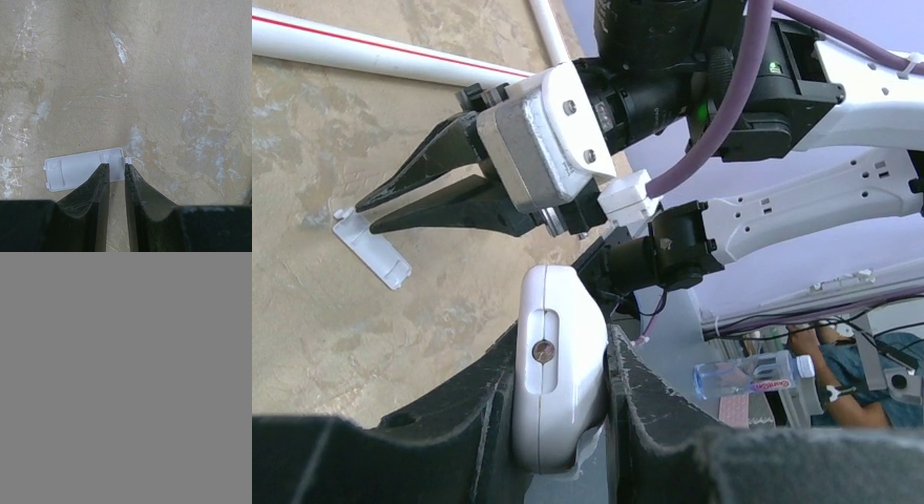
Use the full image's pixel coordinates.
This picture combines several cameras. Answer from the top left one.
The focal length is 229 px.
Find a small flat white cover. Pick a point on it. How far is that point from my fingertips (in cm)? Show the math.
Where the fingertips would meet: at (117, 169), depth ≈ 14.8 cm
Small flat white cover: at (70, 171), depth ≈ 16.2 cm
Ahead = object depth − fingertip depth = 16.2 − 14.8 = 1.4 cm
Right of the fingertips ≈ -3.4 cm
Down from the fingertips ≈ 0.4 cm
Distance = √(ahead² + right² + down²) = √(1.4² + (-3.4)² + 0.4²) = 3.7 cm
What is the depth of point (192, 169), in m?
0.17
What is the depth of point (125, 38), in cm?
16.0
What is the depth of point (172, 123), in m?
0.17
